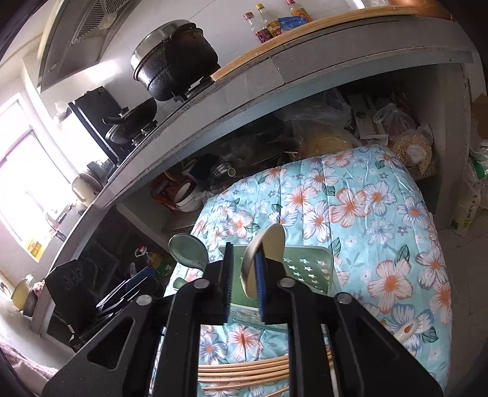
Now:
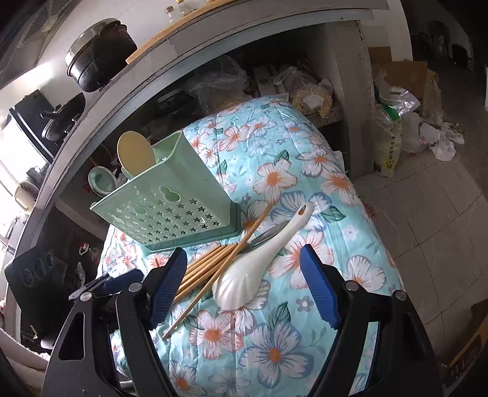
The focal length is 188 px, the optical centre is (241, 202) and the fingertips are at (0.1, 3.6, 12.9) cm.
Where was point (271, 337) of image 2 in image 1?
out of view
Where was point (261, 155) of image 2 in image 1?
[382, 247]
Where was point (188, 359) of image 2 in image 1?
out of view
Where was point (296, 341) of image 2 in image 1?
out of view
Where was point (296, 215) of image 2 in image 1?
[401, 330]
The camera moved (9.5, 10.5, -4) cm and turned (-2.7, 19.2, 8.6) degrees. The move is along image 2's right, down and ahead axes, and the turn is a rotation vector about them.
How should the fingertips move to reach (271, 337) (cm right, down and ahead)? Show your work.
Same point in image 1: out of view, so can't triangulate
Depth by eye: about 15.6 cm
Right of the camera: about 3.1 cm
Down from the camera: about 14.0 cm
Offset = (right, down, depth) - fingertips = (3.1, 14.0, 15.6) - (0.1, 3.6, 12.9) = (3.0, 10.4, 2.7) cm
Between the fingers? no
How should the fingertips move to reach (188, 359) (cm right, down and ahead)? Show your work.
Same point in image 1: out of view, so can't triangulate
Depth by eye: about 16.7 cm
Right of the camera: about -6.7 cm
Down from the camera: about 19.8 cm
Offset = (right, down, depth) - fingertips = (-6.7, 19.8, 16.7) - (0.1, 3.6, 12.9) = (-6.8, 16.2, 3.8) cm
Between the fingers? no
